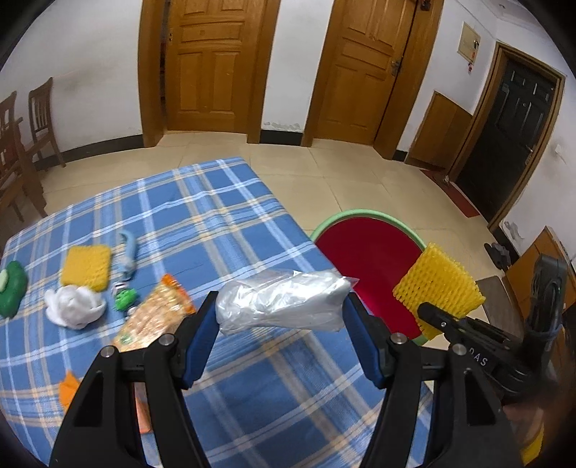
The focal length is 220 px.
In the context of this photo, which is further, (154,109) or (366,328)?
(154,109)

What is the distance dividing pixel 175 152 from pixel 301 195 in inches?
41.15

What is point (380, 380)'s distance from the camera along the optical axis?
2.40 inches

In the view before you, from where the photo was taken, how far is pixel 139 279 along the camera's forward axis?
20.7cm

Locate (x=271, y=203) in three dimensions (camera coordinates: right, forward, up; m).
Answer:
(-0.020, 0.326, 0.052)

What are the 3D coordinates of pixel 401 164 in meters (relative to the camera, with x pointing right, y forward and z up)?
(1.210, 2.003, 0.771)

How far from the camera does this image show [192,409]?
13.4 centimetres

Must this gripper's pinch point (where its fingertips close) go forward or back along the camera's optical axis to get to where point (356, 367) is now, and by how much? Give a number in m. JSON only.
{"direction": "forward", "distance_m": 0.051}

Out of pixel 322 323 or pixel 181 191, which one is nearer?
pixel 322 323

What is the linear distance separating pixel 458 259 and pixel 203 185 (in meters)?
1.564

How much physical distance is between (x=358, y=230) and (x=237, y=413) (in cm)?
34.5

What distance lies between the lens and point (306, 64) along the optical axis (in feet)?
4.074

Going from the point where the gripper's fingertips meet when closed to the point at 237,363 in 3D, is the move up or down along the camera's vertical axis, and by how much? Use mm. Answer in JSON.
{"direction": "down", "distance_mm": 77}

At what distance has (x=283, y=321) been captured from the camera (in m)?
0.110

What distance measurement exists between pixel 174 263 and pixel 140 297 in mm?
57

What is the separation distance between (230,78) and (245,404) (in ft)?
6.463

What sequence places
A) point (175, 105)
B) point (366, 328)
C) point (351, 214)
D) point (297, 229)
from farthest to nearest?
point (175, 105), point (351, 214), point (297, 229), point (366, 328)

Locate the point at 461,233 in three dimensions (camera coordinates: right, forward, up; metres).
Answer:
(1.436, 1.387, 0.040)

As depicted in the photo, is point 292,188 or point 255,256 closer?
point 255,256

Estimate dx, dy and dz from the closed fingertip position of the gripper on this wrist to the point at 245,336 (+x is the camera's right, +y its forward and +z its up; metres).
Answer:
(-0.037, 0.061, -0.058)

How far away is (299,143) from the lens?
1759 millimetres

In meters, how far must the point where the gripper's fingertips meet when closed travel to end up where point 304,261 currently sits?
0.134

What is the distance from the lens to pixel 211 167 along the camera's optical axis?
1.222 ft

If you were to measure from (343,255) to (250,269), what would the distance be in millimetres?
247

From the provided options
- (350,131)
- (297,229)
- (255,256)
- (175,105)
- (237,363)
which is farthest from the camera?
(350,131)

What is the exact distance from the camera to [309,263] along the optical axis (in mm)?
261

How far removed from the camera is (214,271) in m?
0.233
